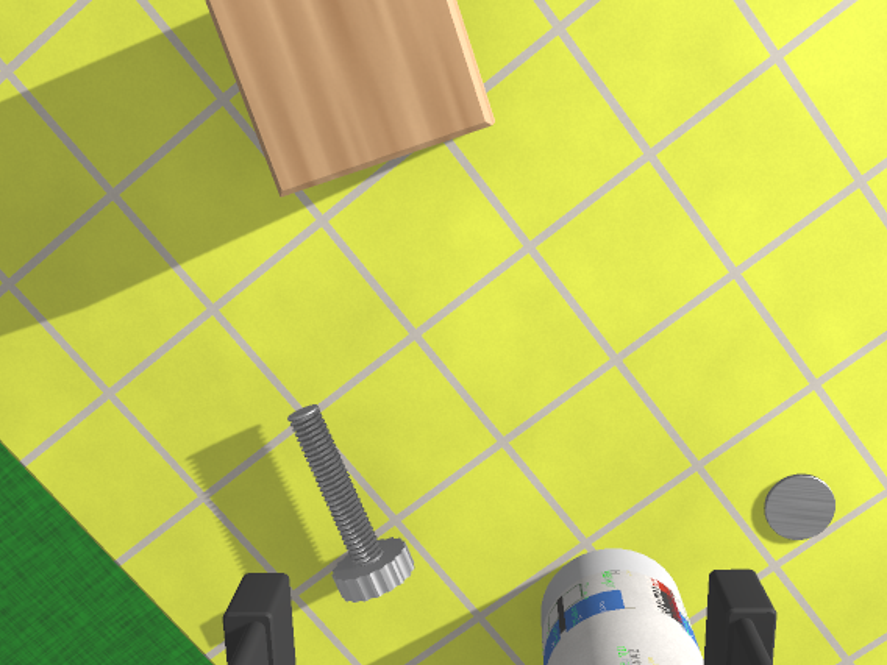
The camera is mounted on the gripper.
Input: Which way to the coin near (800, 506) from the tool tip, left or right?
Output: right
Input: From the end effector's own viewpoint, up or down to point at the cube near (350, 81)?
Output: up
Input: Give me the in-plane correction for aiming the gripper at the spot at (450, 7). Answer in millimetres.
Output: 11 to the left, 114 up
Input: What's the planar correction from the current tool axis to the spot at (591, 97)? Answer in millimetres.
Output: 26 to the right, 94 up
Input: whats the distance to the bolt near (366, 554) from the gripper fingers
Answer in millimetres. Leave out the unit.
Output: 115
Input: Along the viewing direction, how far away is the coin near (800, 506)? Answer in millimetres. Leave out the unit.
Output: 299
